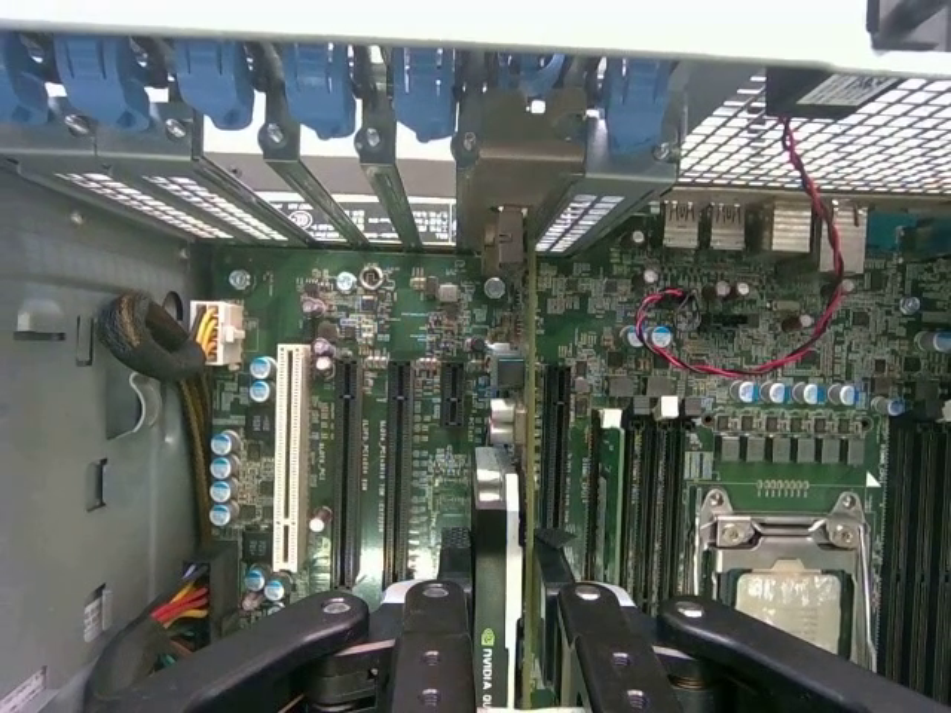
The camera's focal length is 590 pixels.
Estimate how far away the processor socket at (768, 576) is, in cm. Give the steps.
Physical span ≈ 7.3 cm
Endpoints: (691, 574), (869, 580)
Span in pixels = sqrt((869 - 691)^2 + (580 - 574)^2) = 178 px
Depth = focal length * physical span / span in pixels = 590 * 7.3 / 178 = 24.2 cm
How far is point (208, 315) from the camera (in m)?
0.205
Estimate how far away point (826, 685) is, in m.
0.080
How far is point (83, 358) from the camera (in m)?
0.163
